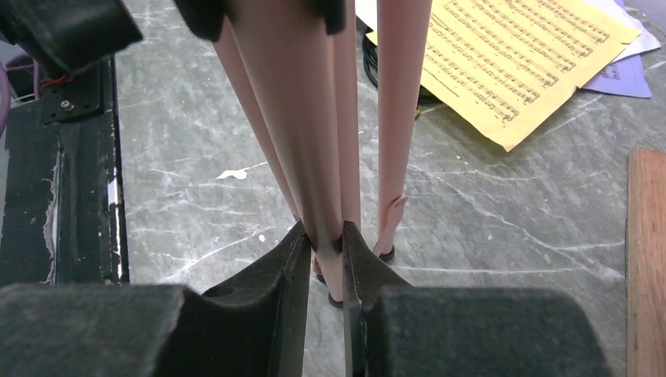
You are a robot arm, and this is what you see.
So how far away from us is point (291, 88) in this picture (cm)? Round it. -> 6 centimetres
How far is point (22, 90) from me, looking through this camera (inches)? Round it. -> 17 inches
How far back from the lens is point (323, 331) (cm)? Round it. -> 30 centimetres
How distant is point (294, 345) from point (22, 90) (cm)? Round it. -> 56 centimetres
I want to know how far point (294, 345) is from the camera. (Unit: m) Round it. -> 0.09 metres
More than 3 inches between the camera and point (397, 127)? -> Yep
